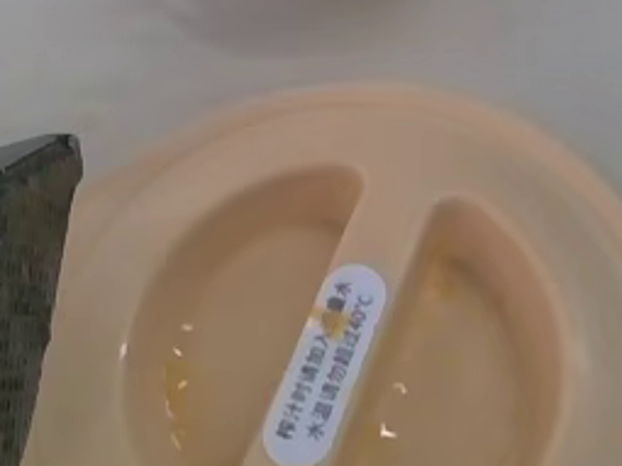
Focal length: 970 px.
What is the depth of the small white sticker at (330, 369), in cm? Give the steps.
Actual size ≈ 1.1 cm
Endpoints: (294, 355), (355, 380)
Size in the image = √((355 − 294)² + (380 − 355)²) = 66 px
Distance = focal length × actual size / size in the image = 970 × 1.1 / 66 = 16.2 cm
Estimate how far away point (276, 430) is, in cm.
16.1
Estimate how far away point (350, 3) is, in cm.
25.2
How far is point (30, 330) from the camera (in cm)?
8.4
